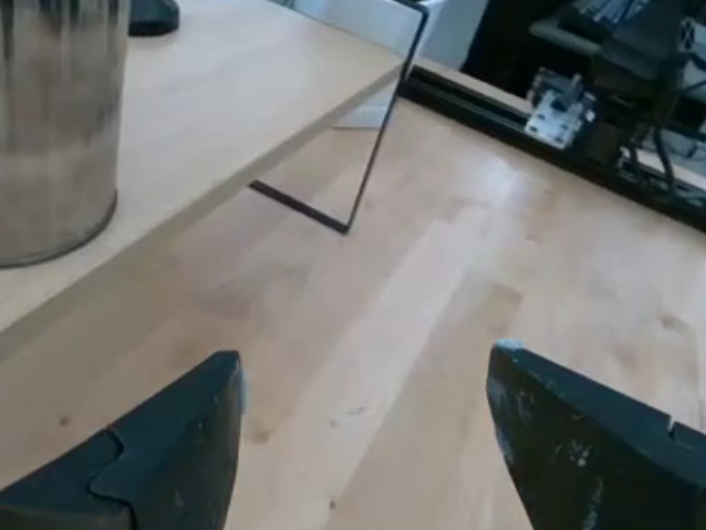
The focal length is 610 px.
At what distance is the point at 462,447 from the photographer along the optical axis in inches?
14.22

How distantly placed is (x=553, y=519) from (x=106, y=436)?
0.061 meters

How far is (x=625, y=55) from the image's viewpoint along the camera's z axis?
2.170 feet

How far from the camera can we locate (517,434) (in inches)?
3.81

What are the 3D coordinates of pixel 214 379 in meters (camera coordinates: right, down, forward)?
(-0.021, 0.017, 0.090)

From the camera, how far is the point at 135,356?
13.34 inches

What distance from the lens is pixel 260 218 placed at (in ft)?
1.561

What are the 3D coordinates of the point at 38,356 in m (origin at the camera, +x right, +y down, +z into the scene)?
(-0.170, 0.050, 0.318)

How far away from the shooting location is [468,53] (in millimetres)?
1088

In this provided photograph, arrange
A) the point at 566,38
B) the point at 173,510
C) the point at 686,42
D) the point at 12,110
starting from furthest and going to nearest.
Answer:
the point at 566,38 → the point at 686,42 → the point at 12,110 → the point at 173,510

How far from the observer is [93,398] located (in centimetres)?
31.0

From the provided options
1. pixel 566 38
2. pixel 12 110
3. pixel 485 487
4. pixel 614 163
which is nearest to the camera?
pixel 12 110

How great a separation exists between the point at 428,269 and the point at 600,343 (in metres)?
0.141

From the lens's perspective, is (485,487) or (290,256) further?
(290,256)

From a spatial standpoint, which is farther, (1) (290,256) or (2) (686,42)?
(2) (686,42)

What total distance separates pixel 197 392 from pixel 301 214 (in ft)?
1.370

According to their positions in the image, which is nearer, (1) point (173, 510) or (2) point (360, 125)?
(1) point (173, 510)

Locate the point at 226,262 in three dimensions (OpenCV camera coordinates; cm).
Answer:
(-9.0, -0.2, 42.5)

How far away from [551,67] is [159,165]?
946mm

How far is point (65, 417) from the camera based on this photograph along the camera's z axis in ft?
0.974

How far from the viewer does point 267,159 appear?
0.261 m

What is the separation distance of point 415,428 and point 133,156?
22.6cm

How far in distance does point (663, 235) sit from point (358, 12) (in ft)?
1.285
